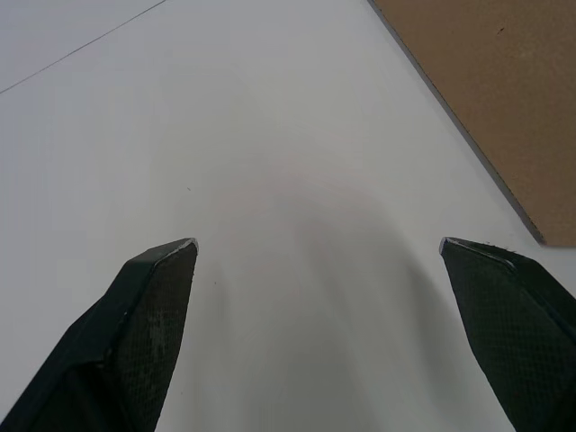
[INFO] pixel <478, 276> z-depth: 0.08 m
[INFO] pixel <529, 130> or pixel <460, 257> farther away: pixel <529, 130>
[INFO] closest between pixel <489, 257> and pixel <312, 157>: pixel <489, 257>
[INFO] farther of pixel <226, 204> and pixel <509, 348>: pixel <226, 204>
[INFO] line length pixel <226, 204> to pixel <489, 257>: 0.11 m
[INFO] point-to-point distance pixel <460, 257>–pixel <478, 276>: 0.01 m
